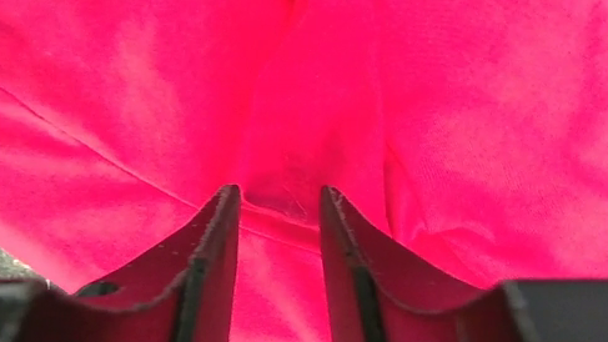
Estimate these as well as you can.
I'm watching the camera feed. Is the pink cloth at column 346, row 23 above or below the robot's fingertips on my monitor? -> The pink cloth at column 346, row 23 appears above the robot's fingertips in the picture.
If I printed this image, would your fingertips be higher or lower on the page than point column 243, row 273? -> The fingertips are higher in the image.
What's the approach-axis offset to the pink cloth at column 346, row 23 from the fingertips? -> 0.055 m ahead.
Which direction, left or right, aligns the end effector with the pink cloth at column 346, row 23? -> Right, no doubt.
